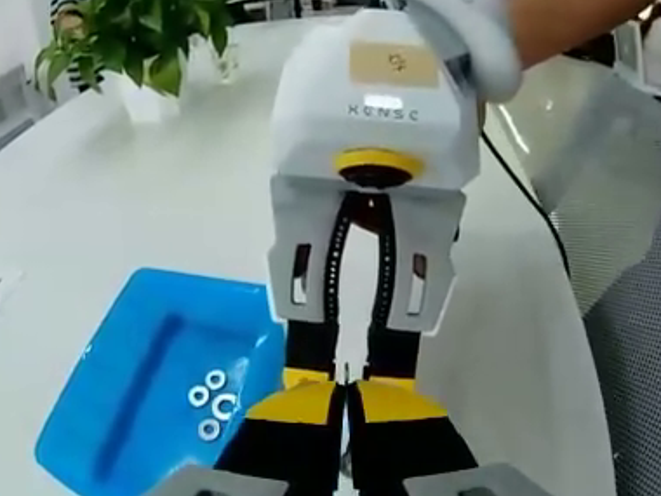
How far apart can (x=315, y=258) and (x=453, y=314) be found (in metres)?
0.15

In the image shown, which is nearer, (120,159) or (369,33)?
(369,33)

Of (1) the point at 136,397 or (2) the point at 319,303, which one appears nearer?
(2) the point at 319,303

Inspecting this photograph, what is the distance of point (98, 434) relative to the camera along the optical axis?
191 mm

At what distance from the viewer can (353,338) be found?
0.26 metres

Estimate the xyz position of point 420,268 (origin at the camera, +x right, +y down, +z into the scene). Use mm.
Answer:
(39, 9, 157)

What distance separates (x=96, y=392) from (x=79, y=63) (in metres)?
0.56

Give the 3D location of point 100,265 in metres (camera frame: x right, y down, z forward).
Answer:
(-0.242, 0.023, 0.333)

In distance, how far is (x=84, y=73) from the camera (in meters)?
0.49

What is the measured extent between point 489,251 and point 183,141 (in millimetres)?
468

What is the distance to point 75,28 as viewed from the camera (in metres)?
0.43

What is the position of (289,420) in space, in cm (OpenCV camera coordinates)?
(-1.1, 4.5, 8.7)

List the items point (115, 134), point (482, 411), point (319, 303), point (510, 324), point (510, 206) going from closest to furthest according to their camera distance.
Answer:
1. point (319, 303)
2. point (482, 411)
3. point (510, 324)
4. point (510, 206)
5. point (115, 134)

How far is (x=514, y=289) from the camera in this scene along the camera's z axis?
0.28 meters

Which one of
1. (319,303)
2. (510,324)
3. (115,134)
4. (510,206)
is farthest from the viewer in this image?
(115,134)

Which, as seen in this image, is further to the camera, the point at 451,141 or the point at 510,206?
the point at 510,206

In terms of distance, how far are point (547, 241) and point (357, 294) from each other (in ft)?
0.64

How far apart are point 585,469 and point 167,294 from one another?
0.32 m

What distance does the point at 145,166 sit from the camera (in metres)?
0.48

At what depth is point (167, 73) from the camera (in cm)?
50.1

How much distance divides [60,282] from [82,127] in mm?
536

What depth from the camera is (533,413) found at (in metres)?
0.20

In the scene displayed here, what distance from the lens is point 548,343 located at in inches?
9.25
